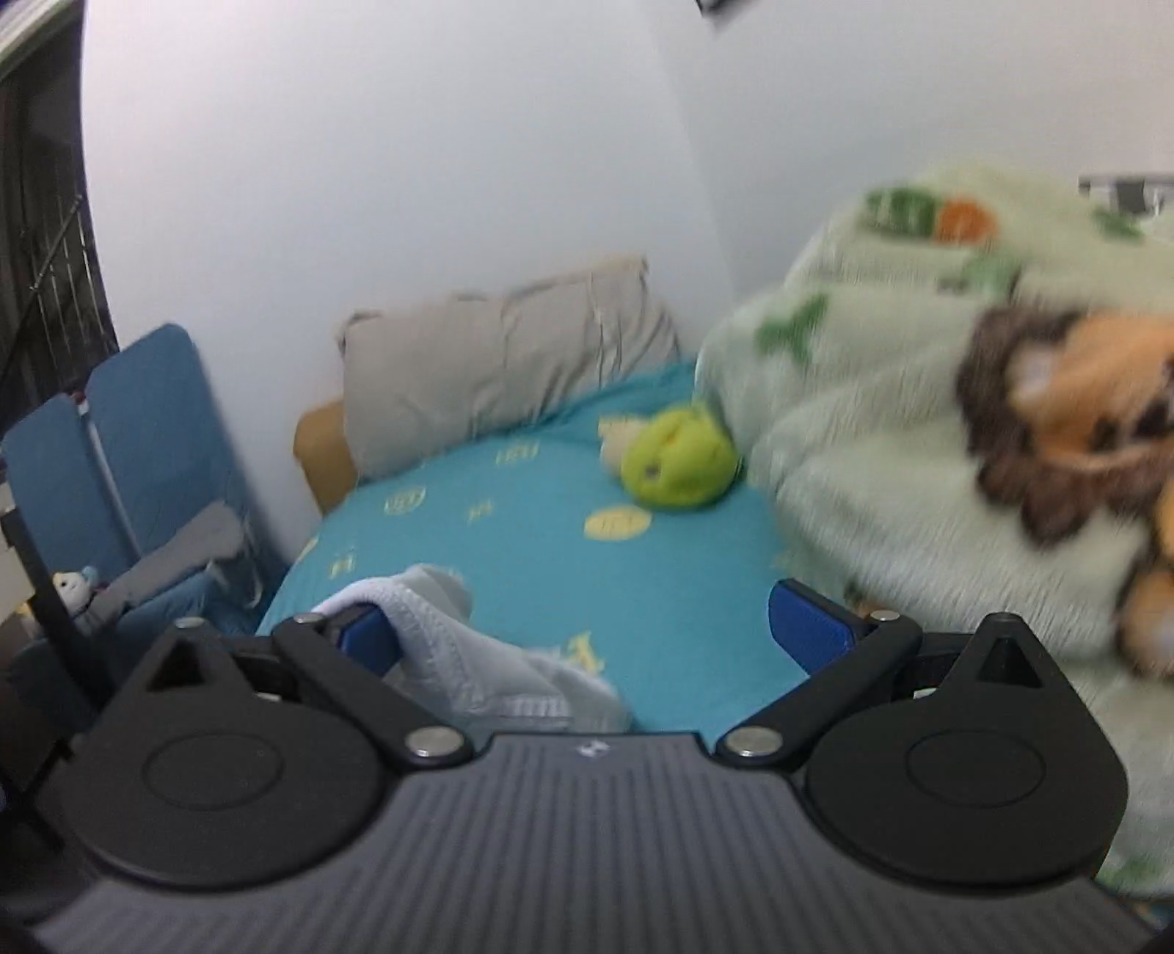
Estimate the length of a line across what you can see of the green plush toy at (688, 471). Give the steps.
Real span ≈ 11.1 cm
Opposite edges: (643, 426), (717, 500)
Span in the image = √((717 − 643)² + (500 − 426)²) = 105 px
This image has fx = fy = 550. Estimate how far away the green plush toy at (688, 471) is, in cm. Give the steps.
Depth = focal length × real span / span in the image = 550 × 11.1 / 105 = 58.1 cm
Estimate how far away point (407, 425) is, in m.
0.97
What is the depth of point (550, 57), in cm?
106.7
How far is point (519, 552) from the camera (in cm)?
55.3
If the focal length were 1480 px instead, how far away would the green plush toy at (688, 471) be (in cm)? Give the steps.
Depth = focal length × real span / span in the image = 1480 × 11.1 / 105 = 156.5 cm
